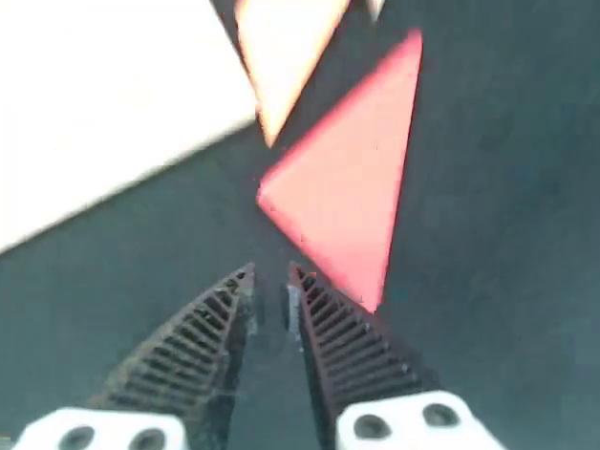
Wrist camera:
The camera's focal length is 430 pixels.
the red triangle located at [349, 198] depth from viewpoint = 6 in.
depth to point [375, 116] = 6 in.
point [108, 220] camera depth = 6 in.
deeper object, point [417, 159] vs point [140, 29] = Point [417, 159].
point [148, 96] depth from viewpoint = 6 in.
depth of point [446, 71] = 6 in.
